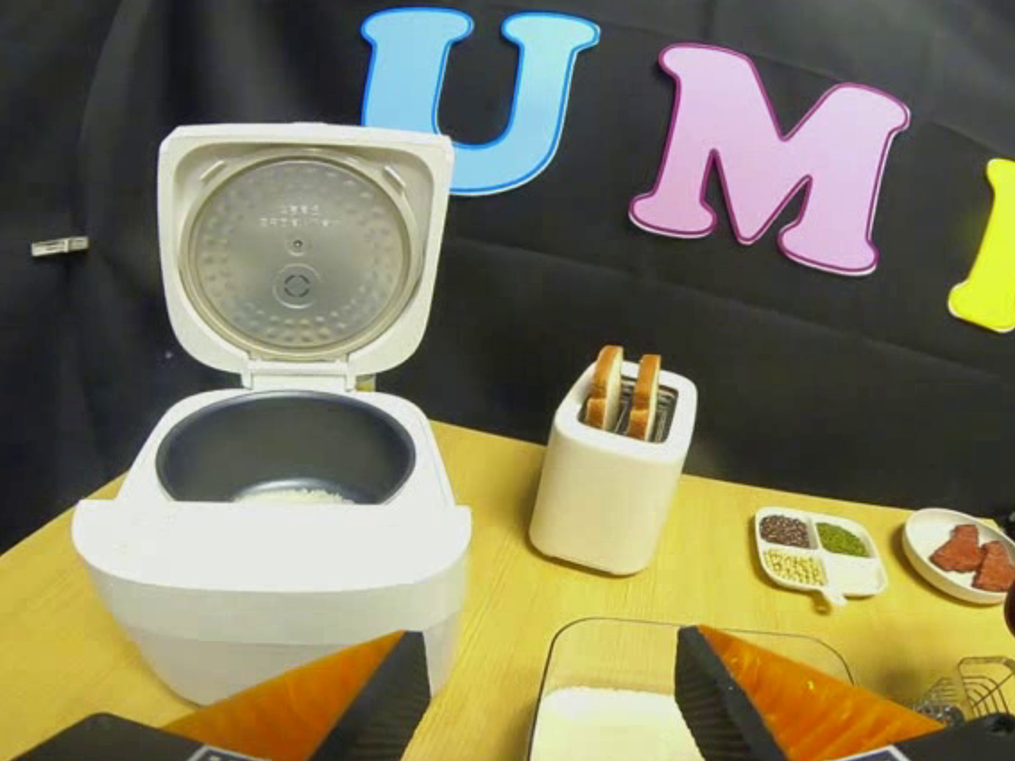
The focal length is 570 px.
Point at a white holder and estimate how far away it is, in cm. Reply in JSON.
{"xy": [616, 486], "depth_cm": 48.9}
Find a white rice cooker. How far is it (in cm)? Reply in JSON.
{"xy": [274, 564], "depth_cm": 23.9}
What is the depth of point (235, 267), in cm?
42.3
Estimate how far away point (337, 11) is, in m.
0.624
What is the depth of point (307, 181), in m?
0.398
